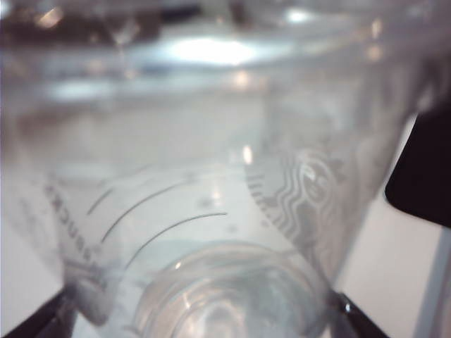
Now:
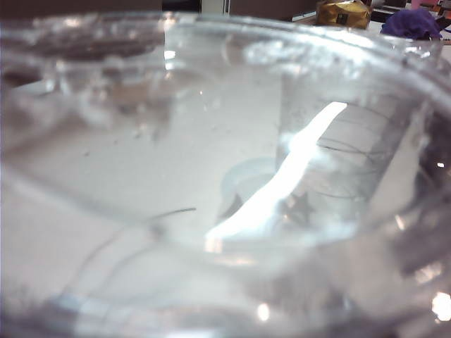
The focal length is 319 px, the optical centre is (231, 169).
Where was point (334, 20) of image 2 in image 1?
out of view
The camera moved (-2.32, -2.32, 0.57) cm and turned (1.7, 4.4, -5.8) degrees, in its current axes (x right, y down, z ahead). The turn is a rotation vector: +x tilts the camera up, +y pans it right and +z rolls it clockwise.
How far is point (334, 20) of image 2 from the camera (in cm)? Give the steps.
Same point in image 1: out of view, so can't triangulate
Depth: about 87.6 cm
